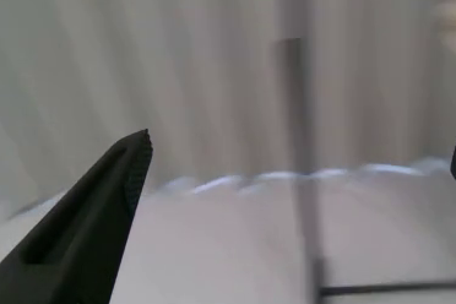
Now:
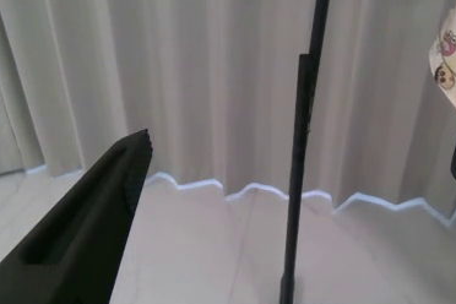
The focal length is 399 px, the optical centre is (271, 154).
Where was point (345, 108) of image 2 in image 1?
[348, 80]
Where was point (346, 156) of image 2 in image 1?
[357, 128]
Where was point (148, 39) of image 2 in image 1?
[141, 45]
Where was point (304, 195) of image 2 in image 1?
[319, 175]
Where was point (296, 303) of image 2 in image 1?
[327, 283]
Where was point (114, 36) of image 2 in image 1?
[106, 48]
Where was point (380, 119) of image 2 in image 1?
[386, 85]
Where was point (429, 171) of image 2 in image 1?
[444, 129]
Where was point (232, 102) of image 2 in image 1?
[234, 93]
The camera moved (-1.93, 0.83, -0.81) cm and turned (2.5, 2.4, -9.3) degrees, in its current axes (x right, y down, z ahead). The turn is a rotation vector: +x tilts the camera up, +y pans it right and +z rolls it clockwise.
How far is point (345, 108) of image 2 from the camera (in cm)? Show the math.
In image 1: (348, 80)
Lens distortion: small
Without the rotation = (348, 80) rotated by (-2.5, -2.4, 9.3) degrees = (340, 110)
Parallax in x = 340 - 345 = -5 px, too small to triangulate
Depth by eye ≈ 136.7 cm
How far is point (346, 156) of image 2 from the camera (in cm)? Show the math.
In image 1: (357, 128)
Lens distortion: small
Without the rotation = (357, 128) rotated by (-2.5, -2.4, 9.3) degrees = (341, 158)
Parallax in x = 341 - 346 = -5 px, too small to triangulate
Depth by eye ≈ 144.4 cm
